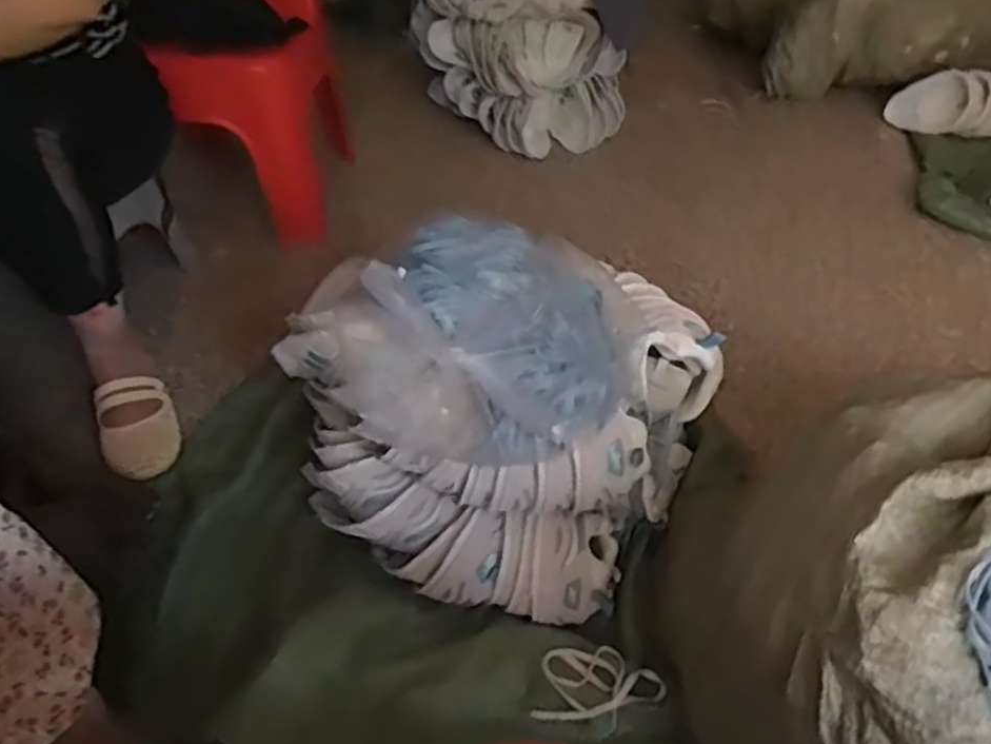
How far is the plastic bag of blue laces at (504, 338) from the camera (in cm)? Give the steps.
Endpoints: (342, 379), (634, 377)
Actual span ~ 31.9 cm
Span in pixels = sqrt((634 - 342)**2 + (379 - 377)**2) = 292 px
Focal length ~ 780 px
Distance from the camera = focal length * actual span / span in pixels = 780 * 31.9 / 292 = 85.2 cm
